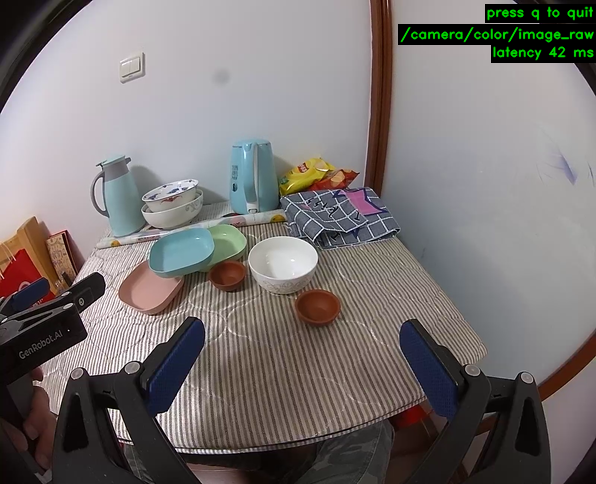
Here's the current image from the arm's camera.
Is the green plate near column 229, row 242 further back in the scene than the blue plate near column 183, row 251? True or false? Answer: true
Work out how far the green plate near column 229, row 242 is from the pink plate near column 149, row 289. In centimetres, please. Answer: about 21.9 cm
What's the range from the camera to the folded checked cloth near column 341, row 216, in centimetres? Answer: about 56.5 cm
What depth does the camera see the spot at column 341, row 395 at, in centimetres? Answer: about 26.1 cm
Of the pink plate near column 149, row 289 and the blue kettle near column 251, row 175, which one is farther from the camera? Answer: the blue kettle
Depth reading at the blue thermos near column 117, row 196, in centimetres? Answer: about 48.3 cm
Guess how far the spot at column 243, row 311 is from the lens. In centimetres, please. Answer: about 37.1 cm
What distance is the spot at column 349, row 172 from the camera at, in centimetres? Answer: about 64.9 cm
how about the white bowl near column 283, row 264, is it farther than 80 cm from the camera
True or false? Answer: false
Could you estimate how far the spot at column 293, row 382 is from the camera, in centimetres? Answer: about 27.5 cm
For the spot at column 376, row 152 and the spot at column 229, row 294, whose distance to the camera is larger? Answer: the spot at column 376, row 152
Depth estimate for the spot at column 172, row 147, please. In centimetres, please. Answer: about 58.1 cm
